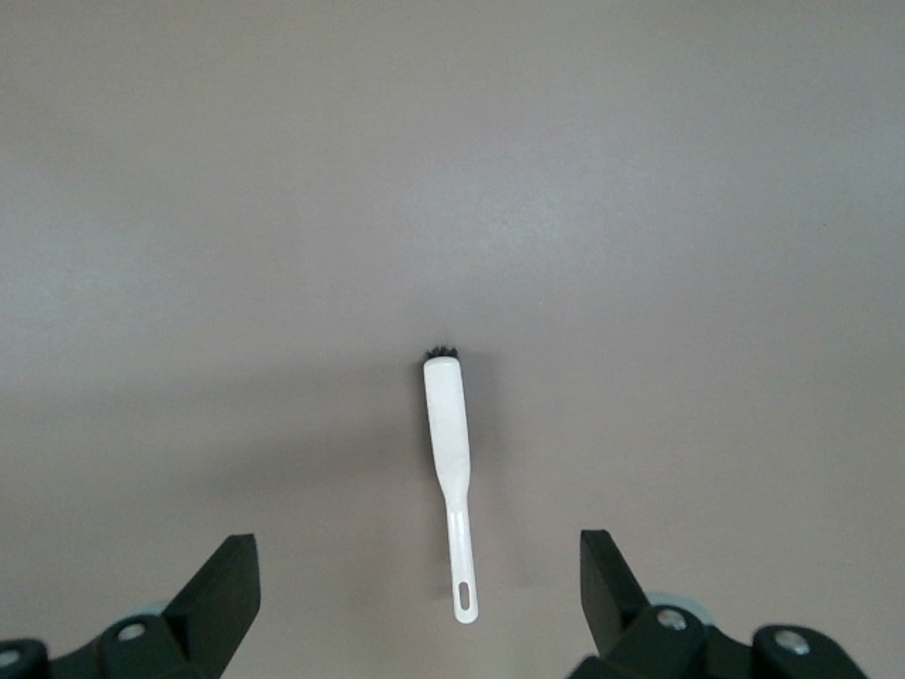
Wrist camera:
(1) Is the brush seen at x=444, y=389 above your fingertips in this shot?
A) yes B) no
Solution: A)
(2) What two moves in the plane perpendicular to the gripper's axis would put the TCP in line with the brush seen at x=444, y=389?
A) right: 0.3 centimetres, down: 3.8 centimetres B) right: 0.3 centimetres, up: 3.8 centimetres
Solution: A)
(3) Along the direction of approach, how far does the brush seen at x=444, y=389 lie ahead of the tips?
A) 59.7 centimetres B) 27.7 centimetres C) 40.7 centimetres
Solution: C)
